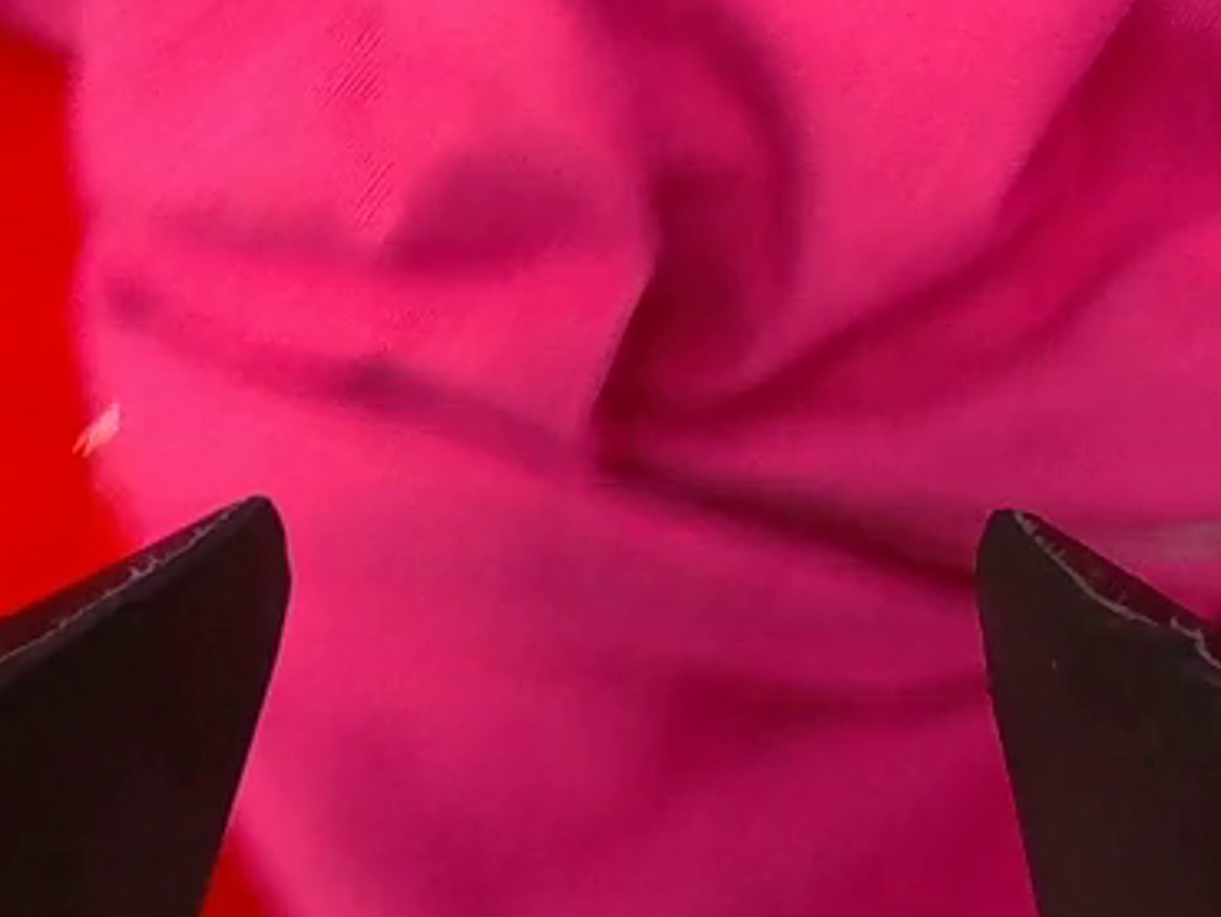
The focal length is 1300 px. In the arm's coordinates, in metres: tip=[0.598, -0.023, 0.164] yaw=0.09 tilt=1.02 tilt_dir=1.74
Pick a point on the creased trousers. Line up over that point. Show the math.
Creased trousers: at (749, 246)
Spot straight below the gripper: (699, 549)
Error right in the image ~ 0.009 m
Error up in the image ~ 0.049 m
Image right, in the arm's axes = (cos(yaw), sin(yaw)) = (cos(0.09), sin(0.09)) = (0.996, 0.090)
Image up, in the arm's axes = (-sin(yaw), cos(yaw)) = (-0.090, 0.996)
Move = error right * image right + error up * image up = 0.009 * (0.996, 0.090) + 0.049 * (-0.090, 0.996) = (0.005, 0.050) m
Target = tip + move = (0.598, -0.023) + (0.005, 0.050) = (0.603, 0.027) m
Length of the move = sqrt(0.005**2 + 0.050**2) = 0.050 m
Lined up already (within 0.02 m)? 0.050 >= 0.02, so no
